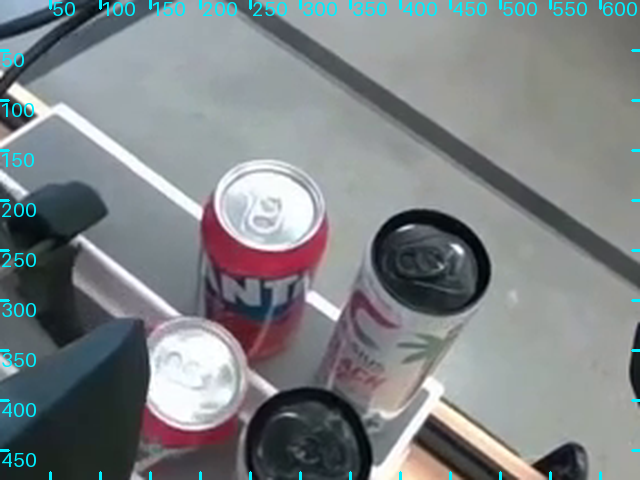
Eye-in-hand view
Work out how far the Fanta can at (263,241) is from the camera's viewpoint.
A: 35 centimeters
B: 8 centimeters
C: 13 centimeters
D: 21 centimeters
A
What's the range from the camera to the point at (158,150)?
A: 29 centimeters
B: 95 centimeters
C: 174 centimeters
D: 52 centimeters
C
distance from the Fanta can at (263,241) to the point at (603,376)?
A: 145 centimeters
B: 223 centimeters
A
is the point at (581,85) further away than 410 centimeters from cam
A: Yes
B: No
B
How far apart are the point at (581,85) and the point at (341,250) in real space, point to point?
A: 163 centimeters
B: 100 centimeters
B
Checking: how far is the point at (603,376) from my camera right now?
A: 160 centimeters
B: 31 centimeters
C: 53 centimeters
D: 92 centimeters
A
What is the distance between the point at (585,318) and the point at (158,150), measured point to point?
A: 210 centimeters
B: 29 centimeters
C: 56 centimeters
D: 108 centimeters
D
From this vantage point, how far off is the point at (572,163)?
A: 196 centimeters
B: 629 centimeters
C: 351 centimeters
A
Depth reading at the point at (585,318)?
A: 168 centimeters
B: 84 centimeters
A
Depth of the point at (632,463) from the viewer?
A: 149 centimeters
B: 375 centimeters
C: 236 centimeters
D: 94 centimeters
A
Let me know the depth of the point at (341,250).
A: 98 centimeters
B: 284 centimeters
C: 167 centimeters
C
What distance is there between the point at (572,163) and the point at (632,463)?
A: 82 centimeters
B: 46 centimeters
A
